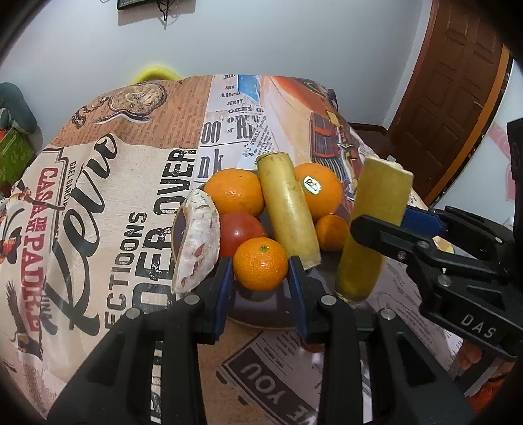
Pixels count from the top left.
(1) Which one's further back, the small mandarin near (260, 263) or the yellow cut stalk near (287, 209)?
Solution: The yellow cut stalk, I'd say.
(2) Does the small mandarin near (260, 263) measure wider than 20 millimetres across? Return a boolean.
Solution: True
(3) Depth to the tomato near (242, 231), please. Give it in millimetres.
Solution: That's 149 millimetres.
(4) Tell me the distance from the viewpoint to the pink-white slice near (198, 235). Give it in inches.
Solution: Around 4.8 inches.
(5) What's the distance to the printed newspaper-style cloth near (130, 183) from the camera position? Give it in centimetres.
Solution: The depth is 22.1 centimetres.
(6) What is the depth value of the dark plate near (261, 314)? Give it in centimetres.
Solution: 13.8 centimetres from the camera.
